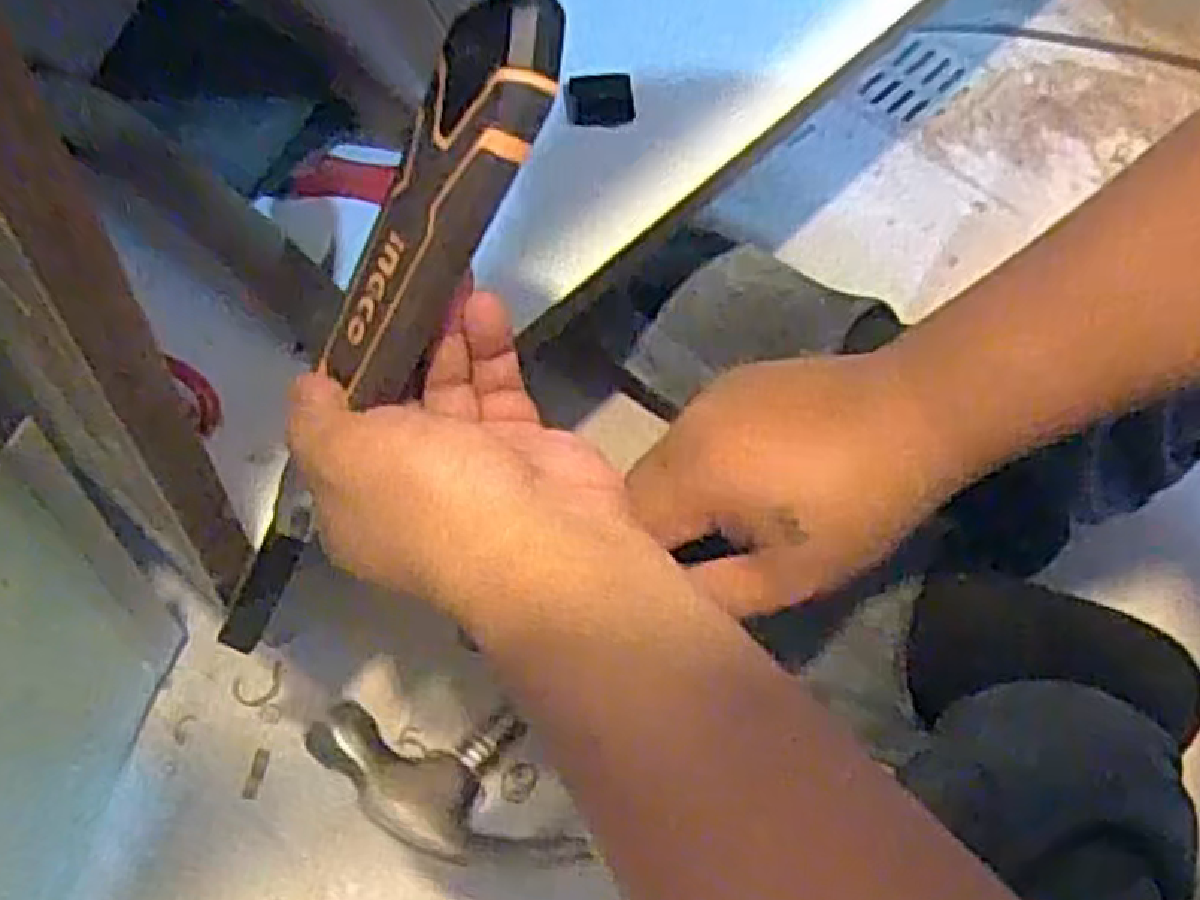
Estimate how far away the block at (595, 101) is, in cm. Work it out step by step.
Opposite edges: (564, 99), (634, 99)
Real size ≈ 3.4 cm
Apparent size = 634 - 564 = 70 px
Focal length ≈ 1110 px
Distance from the camera = focal length * real size / apparent size = 1110 * 3.4 / 70 = 53.9 cm
